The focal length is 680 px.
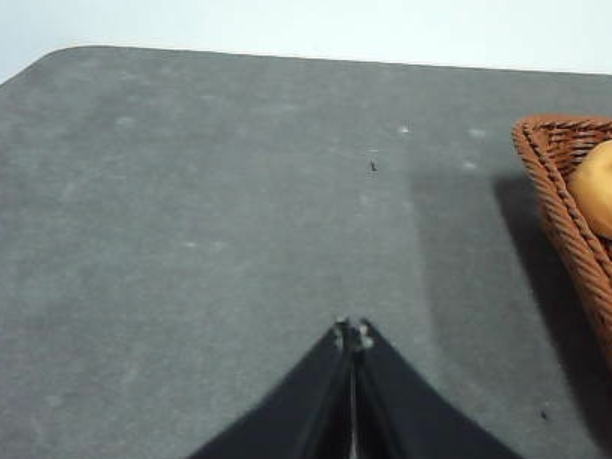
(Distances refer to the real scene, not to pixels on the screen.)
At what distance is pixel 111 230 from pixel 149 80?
0.300 m

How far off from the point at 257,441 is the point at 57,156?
0.473 metres

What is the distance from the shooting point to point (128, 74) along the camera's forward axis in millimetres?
701

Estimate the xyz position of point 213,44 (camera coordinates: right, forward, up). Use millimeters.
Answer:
(-100, 744, 202)

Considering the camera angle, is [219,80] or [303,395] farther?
[219,80]

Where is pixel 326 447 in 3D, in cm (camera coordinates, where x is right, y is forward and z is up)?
(0.3, 9.8, -3.1)

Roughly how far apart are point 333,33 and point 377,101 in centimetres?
12.5

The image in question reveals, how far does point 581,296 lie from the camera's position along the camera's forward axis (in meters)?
0.321

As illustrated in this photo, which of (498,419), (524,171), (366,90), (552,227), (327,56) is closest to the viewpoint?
(498,419)

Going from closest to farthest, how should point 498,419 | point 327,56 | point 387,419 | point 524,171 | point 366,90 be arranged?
point 387,419 → point 498,419 → point 524,171 → point 366,90 → point 327,56

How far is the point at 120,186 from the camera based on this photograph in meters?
0.480

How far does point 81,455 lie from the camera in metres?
0.284

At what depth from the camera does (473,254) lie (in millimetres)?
418

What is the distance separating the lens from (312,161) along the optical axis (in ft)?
1.728

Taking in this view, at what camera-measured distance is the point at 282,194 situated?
0.479 m

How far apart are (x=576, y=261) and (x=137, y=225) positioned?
0.264m

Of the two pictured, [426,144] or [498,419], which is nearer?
[498,419]

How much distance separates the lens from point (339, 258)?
41.1cm

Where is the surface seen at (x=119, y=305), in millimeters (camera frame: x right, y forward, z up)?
(-97, 366, -39)

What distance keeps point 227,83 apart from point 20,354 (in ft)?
1.346

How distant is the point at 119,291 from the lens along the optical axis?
1.236ft

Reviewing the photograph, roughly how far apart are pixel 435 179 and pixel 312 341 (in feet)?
0.680

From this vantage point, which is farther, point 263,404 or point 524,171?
point 524,171
